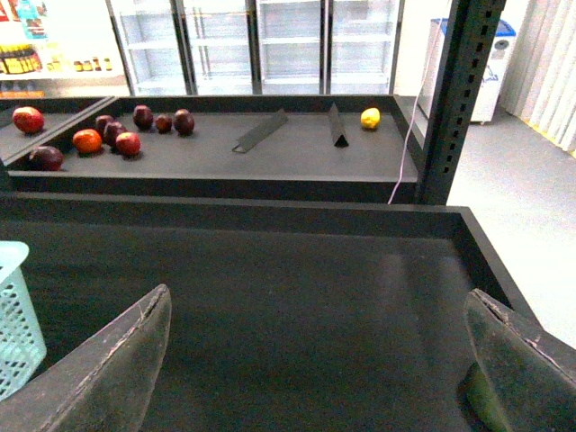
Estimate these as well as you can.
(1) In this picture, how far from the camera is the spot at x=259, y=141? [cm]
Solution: roughly 124.2 centimetres
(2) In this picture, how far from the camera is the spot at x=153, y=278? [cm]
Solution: roughly 68.3 centimetres
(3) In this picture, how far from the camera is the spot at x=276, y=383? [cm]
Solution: roughly 49.9 centimetres
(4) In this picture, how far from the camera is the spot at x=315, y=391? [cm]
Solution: roughly 48.7 centimetres
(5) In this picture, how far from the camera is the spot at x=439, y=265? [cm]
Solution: roughly 70.2 centimetres
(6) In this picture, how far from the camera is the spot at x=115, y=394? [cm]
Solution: roughly 7.3 centimetres
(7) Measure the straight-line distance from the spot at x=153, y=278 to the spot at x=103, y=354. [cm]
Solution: roughly 65.7 centimetres
